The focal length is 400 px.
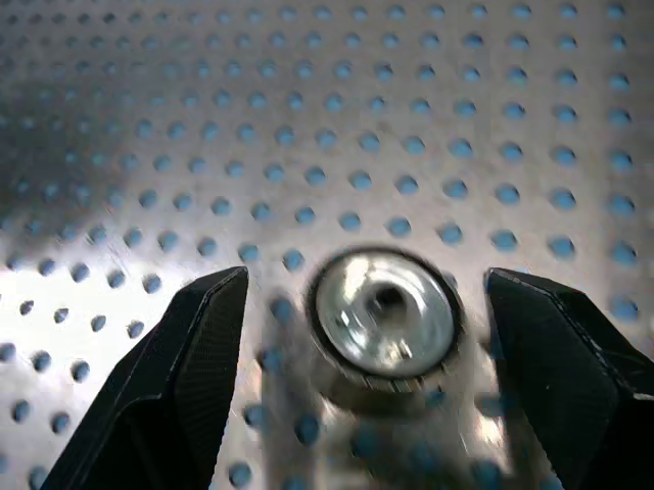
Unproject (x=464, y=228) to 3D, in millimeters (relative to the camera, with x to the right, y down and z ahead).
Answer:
(44, -6, 123)

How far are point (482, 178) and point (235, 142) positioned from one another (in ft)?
0.30

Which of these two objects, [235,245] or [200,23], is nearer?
[235,245]

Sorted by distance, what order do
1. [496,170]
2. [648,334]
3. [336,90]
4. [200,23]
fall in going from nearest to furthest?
[648,334], [496,170], [336,90], [200,23]

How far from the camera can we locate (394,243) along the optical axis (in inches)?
4.95

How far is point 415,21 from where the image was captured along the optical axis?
6.39 inches

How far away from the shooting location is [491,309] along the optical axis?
111 millimetres

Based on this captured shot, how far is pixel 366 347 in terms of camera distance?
0.336 feet

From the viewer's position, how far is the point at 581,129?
13.0cm

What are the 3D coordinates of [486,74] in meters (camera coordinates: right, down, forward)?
(0.061, -0.064, 0.145)

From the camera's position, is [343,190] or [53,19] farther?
[53,19]

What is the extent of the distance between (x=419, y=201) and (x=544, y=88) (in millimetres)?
63

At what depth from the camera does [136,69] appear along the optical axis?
0.18 metres

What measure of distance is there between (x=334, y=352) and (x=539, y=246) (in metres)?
0.07

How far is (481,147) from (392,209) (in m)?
0.04

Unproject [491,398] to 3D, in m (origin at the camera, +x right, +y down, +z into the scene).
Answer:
(0.043, 0.038, 0.100)

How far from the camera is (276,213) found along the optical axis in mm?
137

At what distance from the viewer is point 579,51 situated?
14.2 cm

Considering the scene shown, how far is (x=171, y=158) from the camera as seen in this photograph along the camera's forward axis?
0.16 meters

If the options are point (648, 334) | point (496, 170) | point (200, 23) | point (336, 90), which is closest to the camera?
point (648, 334)

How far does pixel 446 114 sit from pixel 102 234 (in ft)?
0.43

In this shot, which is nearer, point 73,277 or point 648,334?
point 648,334

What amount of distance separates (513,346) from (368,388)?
0.121 feet
